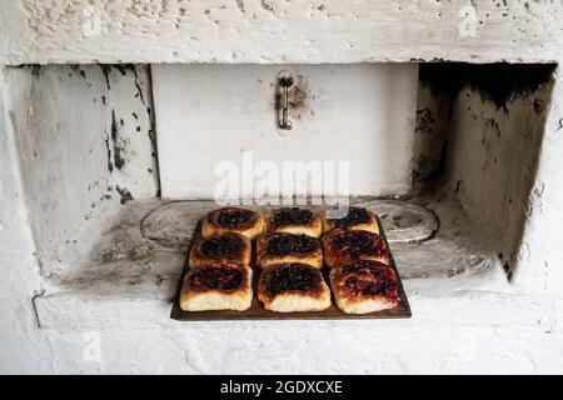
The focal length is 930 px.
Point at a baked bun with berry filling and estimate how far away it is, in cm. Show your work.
Position in the image: (293, 289)
Endpoints: (258, 285), (329, 293)
Apparent size = √((329 - 258)² + (293 - 285)²) = 71 px
Physical size ≈ 9.5 cm
Distance = focal length × physical size / apparent size = 930 × 9.5 / 71 = 124.4 cm
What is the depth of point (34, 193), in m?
1.265
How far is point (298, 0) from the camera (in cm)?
115.4
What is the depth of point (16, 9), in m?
1.160
